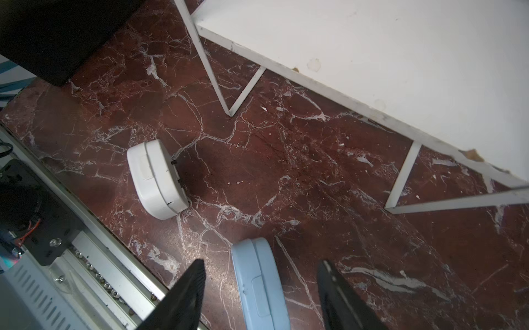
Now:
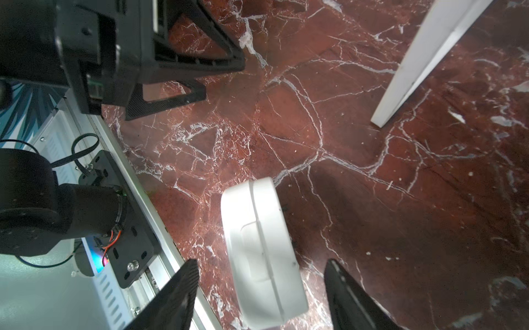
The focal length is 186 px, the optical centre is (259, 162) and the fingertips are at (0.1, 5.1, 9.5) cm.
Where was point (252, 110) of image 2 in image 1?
[157, 114]
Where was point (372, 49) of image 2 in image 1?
[226, 77]
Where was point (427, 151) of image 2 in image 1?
[252, 126]
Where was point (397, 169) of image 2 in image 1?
[240, 137]
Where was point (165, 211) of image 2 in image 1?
[87, 196]
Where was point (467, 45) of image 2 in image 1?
[266, 75]
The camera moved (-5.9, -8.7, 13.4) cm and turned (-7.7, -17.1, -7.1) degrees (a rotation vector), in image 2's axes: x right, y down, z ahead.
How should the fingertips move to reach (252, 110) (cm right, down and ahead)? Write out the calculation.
Match in image 1: (157, 114)
Lens distortion: small
Corrected for the turn = (157, 114) rotated by (7.7, 17.1, 7.1) degrees = (225, 84)
Disparity in x = 225 - 252 = -27 px
Pixels from centre = 225 - 259 = -34 px
Depth = (focal length * move right - pixels from centre * move ahead) / disparity = (186 * (-5.9) - (-34) * 13.4) / (-27) = (-1097.4 - (-455.6)) / (-27) = -641.8 / (-27) = 23.8 cm
Right of the camera ~ -1.0 cm
Down from the camera ~ -6.2 cm
Offset = (right, down, depth) - fingertips = (-1.0, -6.2, 23.8) - (0.1, 5.1, 9.5) = (-1.1, -11.3, 14.3) cm
Between the fingers? no
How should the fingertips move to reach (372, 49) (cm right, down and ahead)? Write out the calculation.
Match in image 1: (226, 77)
Lens distortion: small
Corrected for the turn = (226, 77) rotated by (7.7, 17.1, 7.1) degrees = (295, 44)
Disparity in x = 295 - 372 = -77 px
Pixels from centre = 295 - 259 = 36 px
Depth = (focal length * move right - pixels from centre * move ahead) / disparity = (186 * (-5.9) - 36 * 13.4) / (-77) = (-1097.4 - 482.4) / (-77) = -1579.8 / (-77) = 20.5 cm
Right of the camera ~ 12.4 cm
Down from the camera ~ -11.6 cm
Offset = (right, down, depth) - fingertips = (12.4, -11.6, 20.5) - (0.1, 5.1, 9.5) = (12.3, -16.7, 11.0) cm
Between the fingers? no
